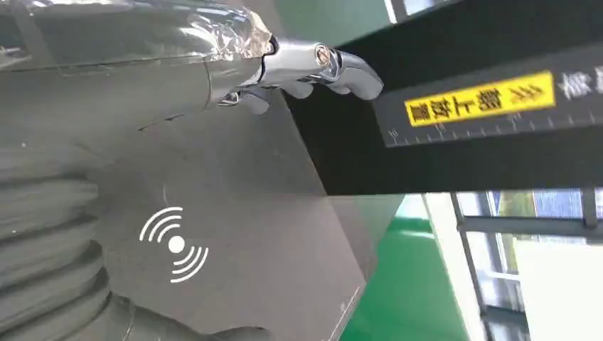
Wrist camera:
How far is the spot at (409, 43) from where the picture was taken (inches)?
Approx. 7.6 inches
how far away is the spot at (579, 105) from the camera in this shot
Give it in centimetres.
Approx. 15.7 centimetres
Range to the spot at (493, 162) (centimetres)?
Approx. 19.8 centimetres
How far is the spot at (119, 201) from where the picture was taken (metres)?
Approx. 0.171 metres
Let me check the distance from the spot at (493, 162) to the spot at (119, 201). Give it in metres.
Approx. 0.231 metres
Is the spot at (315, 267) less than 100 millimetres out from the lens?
Nope
